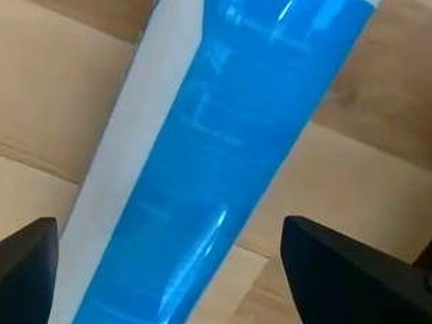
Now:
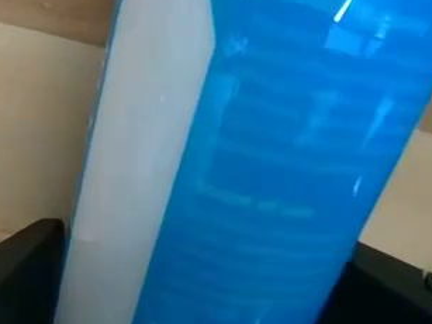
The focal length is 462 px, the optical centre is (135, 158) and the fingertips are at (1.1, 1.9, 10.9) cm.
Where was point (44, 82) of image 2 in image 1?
[86, 60]
